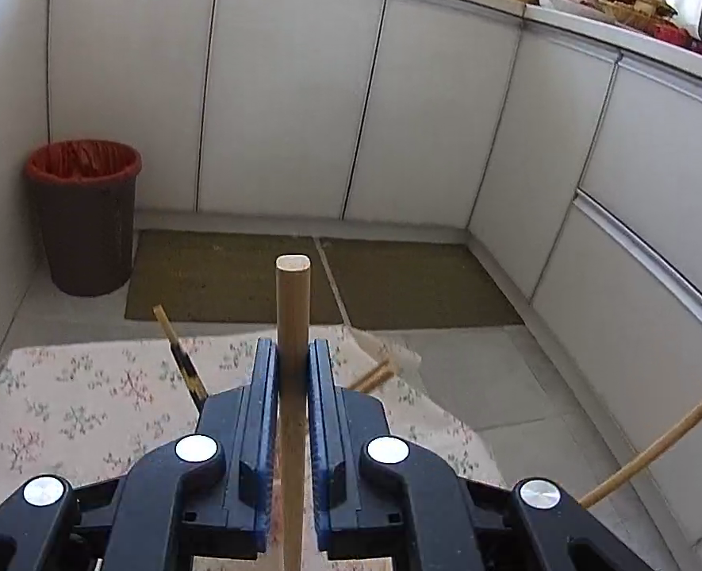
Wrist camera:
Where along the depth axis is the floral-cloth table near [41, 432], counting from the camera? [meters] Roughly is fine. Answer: 0.43 meters
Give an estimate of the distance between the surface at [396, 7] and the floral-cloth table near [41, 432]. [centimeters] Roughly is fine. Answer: 111 centimeters
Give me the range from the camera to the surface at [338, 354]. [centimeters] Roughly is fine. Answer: 63 centimeters
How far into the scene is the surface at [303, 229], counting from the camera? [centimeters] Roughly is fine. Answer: 137 centimeters
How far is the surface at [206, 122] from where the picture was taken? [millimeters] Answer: 1096 millimeters
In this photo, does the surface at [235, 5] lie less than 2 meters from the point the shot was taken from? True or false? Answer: true
